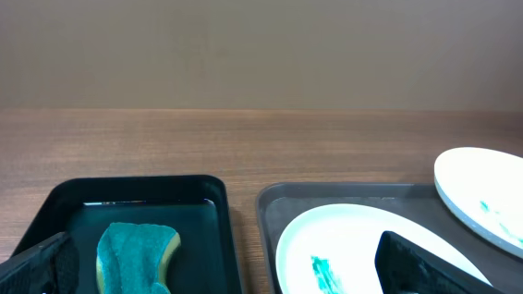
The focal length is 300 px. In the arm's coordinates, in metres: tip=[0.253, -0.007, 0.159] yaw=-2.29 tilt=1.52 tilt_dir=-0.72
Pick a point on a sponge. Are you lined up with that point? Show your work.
Sponge: at (137, 262)
Spot straight below the gripper: below the picture
Error right in the picture ≈ -0.070 m
Error up in the picture ≈ 0.104 m
Picture right, in the arm's axes = (cos(yaw), sin(yaw)) = (cos(-2.29), sin(-2.29)) = (-0.659, -0.752)
Picture up, in the arm's axes = (-sin(yaw), cos(yaw)) = (0.752, -0.659)
Move = error right · picture right + error up · picture up = -0.070 · (-0.659, -0.752) + 0.104 · (0.752, -0.659) = (0.124, -0.016) m
New position = tip + move = (0.253, -0.007) + (0.124, -0.016) = (0.377, -0.023) m
Length of the move = √(0.124² + (-0.016)²) = 0.125 m
Lined up (within 0.02 m)? 0.125 ≥ 0.02, so no
